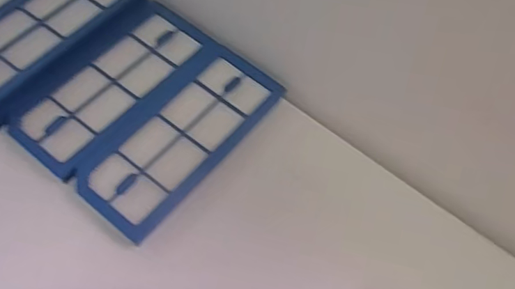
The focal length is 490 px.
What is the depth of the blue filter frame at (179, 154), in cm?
44.4
